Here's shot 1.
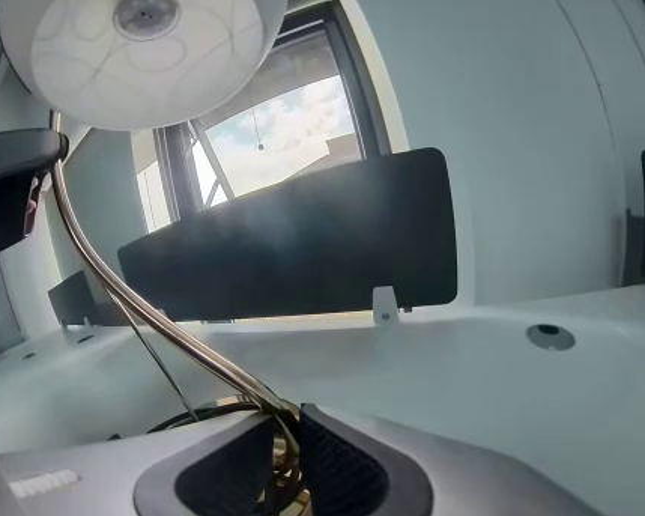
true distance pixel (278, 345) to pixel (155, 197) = 32 inches.
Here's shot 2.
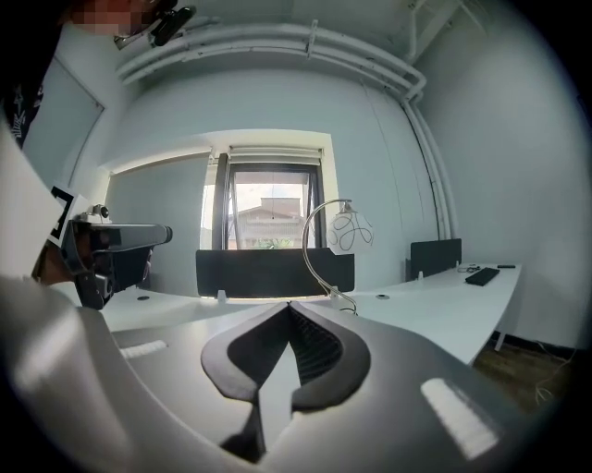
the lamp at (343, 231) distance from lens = 13 inches.
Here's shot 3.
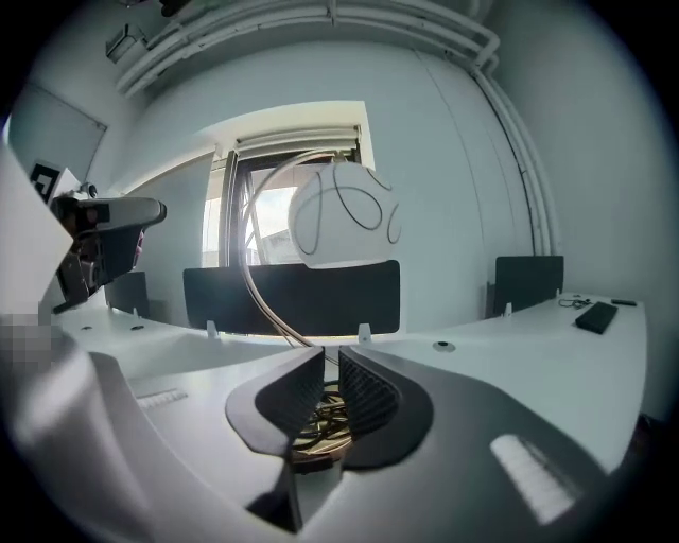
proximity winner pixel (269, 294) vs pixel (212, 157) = Pixel (269, 294).
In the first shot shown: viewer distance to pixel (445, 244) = 13 inches.
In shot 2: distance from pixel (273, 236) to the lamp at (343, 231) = 30 inches.
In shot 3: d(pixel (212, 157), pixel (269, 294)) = 36 inches.
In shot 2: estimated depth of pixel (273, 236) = 41 inches.
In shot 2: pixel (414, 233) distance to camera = 35 inches.
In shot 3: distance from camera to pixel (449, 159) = 22 inches.
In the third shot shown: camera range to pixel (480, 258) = 23 inches.
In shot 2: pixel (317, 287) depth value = 25 inches.
